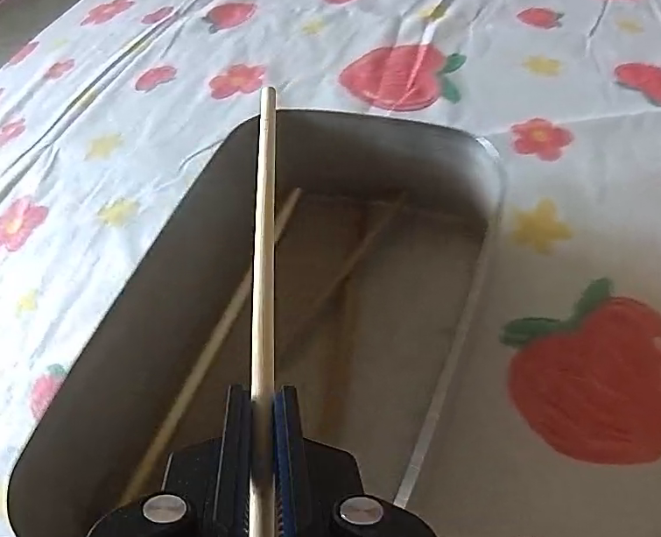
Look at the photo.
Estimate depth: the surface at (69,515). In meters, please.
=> Somewhere near 0.171 meters.
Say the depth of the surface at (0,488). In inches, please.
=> It's 7.9 inches away.
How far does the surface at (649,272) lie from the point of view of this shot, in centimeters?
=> 22.0 centimeters or so.
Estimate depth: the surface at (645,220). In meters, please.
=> 0.237 meters, roughly.
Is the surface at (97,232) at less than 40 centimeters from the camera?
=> yes
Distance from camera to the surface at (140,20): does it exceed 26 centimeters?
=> yes
